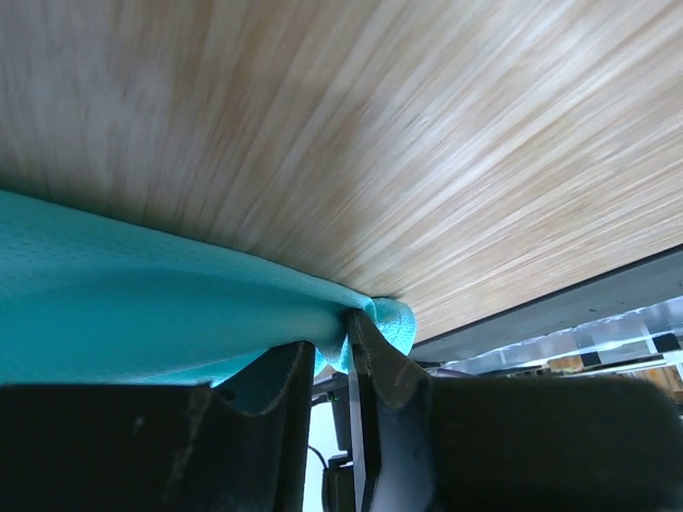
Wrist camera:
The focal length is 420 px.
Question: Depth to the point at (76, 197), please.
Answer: Approximately 2.6 in

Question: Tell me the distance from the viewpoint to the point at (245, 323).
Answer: Approximately 4.0 in

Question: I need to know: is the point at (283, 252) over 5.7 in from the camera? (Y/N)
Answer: N

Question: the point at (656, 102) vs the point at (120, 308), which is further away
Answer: The point at (120, 308)

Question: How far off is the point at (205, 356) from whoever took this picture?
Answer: Approximately 4.1 in

